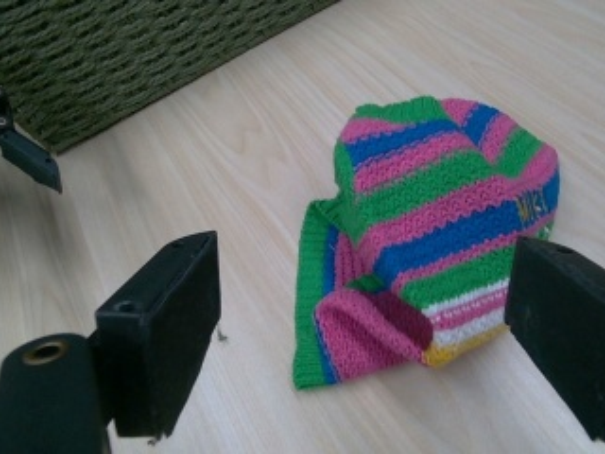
Prompt: Distance from camera to point <328, 316>: does it exceed 40cm? True or false?
Response: false

Prompt: Camera-to-hat at <433, 227> range?
Response: 19.2cm

Prompt: Would you say point <103, 131> lies more than 30cm from where the camera is? True or false?
Response: true

